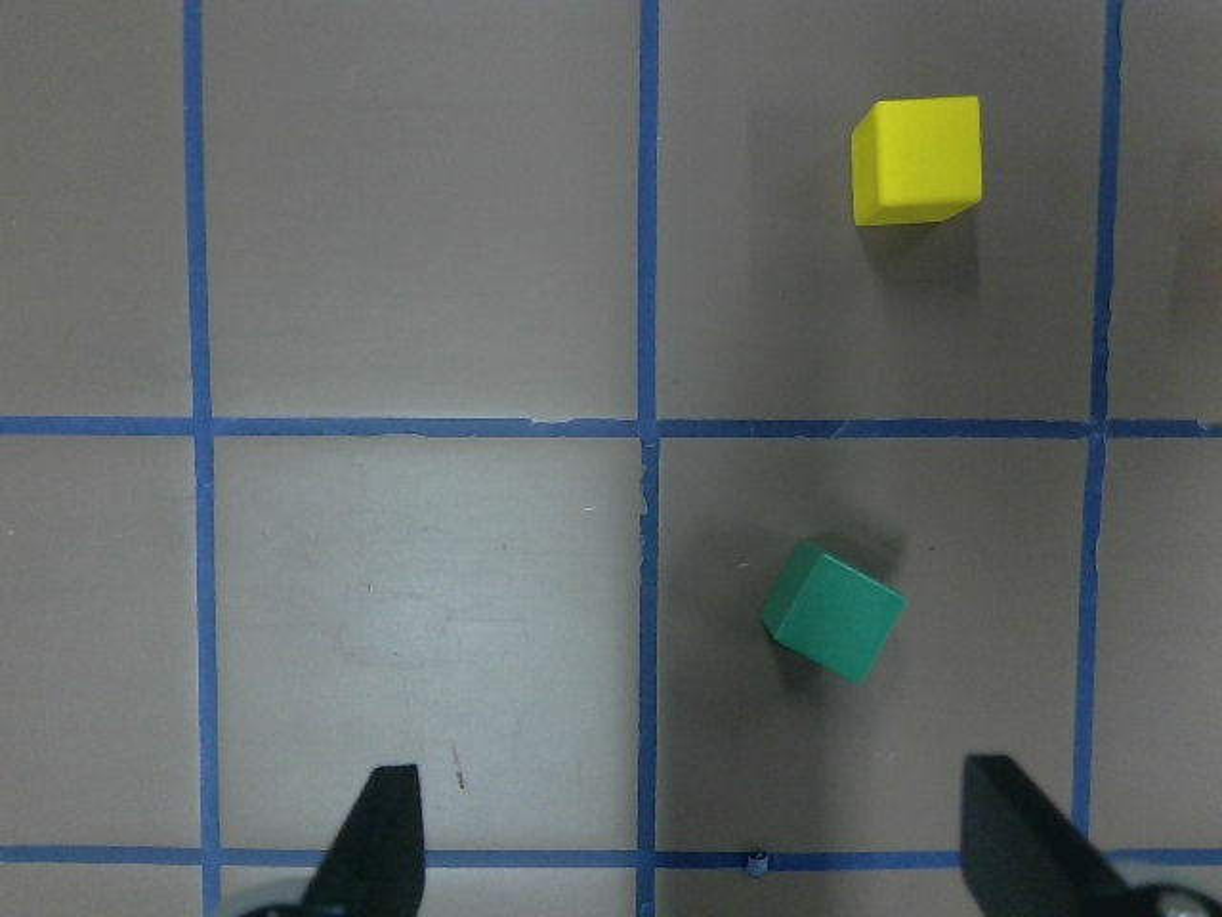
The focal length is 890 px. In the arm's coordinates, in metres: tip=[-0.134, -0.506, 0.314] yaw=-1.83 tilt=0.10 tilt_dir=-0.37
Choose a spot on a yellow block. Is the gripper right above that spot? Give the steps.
Yellow block: at (919, 161)
Where the gripper would land: (638, 559)
Error right in the picture ≈ 0.135 m
Error up in the picture ≈ 0.193 m
Picture right, in the arm's axes = (cos(yaw), sin(yaw)) = (cos(-1.83), sin(-1.83)) = (-0.256, -0.967)
Picture up, in the arm's axes = (-sin(yaw), cos(yaw)) = (0.967, -0.256)
Move = error right · picture right + error up · picture up = 0.135 · (-0.256, -0.967) + 0.193 · (0.967, -0.256) = (0.152, -0.180) m
Target = tip + move = (-0.134, -0.506) + (0.152, -0.180) = (0.018, -0.686) m
Length of the move = √(0.152² + (-0.180)²) = 0.236 m
Lined up (within 0.02 m)? 0.236 ≥ 0.02, so no
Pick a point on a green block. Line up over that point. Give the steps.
Green block: at (829, 612)
Where the gripper would land: (638, 559)
Error right in the picture ≈ 0.090 m
Error up in the picture ≈ -0.021 m
Picture right, in the arm's axes = (cos(yaw), sin(yaw)) = (cos(-1.83), sin(-1.83)) = (-0.256, -0.967)
Picture up, in the arm's axes = (-sin(yaw), cos(yaw)) = (0.967, -0.256)
Move = error right · picture right + error up · picture up = 0.090 · (-0.256, -0.967) + (-0.021) · (0.967, -0.256) = (-0.043, -0.082) m
Target = tip + move = (-0.134, -0.506) + (-0.043, -0.082) = (-0.177, -0.588) m
Length of the move = √((-0.043)² + (-0.082)²) = 0.093 m
Lined up before moving (within 0.02 m)? 0.093 ≥ 0.02, so no
